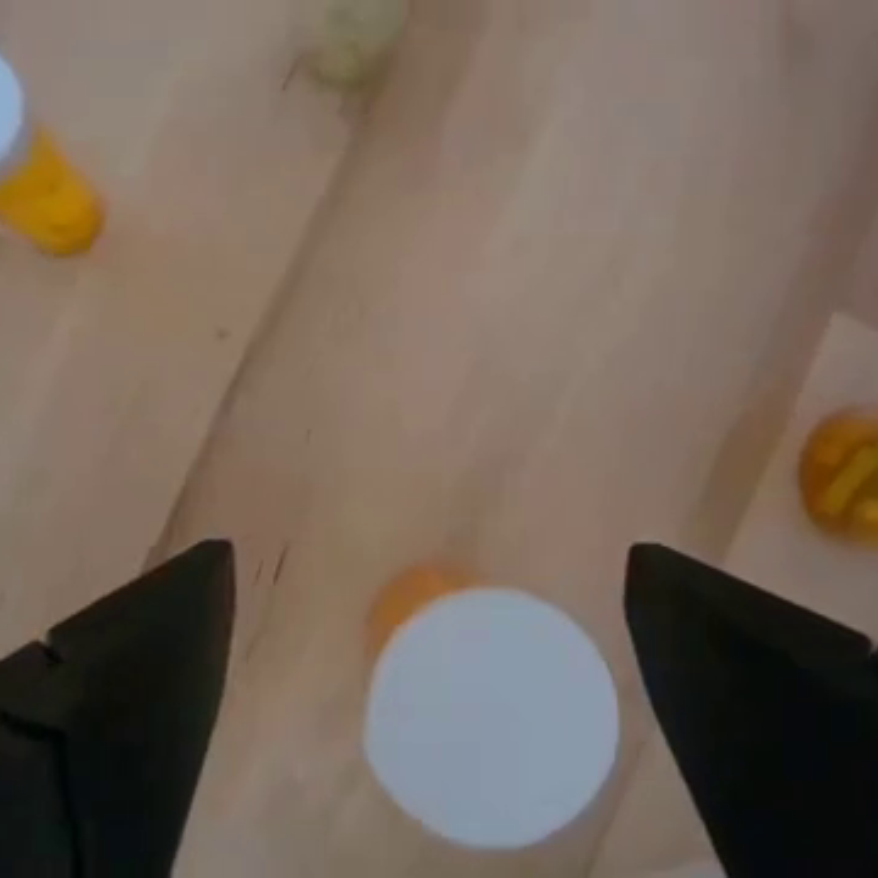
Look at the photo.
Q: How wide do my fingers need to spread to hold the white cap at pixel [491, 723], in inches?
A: Roughly 1.8 inches
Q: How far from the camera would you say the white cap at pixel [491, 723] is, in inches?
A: Roughly 5.6 inches
